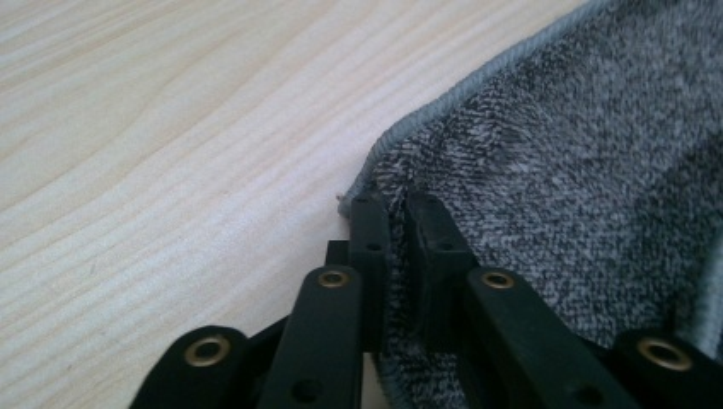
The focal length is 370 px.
If I'm looking through this camera, how far away is the point at x=205, y=55? Answer in a sentence. -> The depth is 5.7 inches.
what depth is the point at x=684, y=65 at
Answer in a sentence. -> It's 5.1 inches away.
distance camera the point at x=607, y=164
Tell me briefly. -> Approximately 4.5 inches.
closer to camera: the point at x=140, y=222 or the point at x=393, y=317? Tell me briefly. -> The point at x=393, y=317, it seems.
What distance separates the point at x=653, y=164 from the camera? Tell me briefly. -> 4.5 inches from the camera.
Can you estimate how far the point at x=140, y=222 is from the point at x=205, y=55? Tell me briefly. -> Around 2.7 inches.
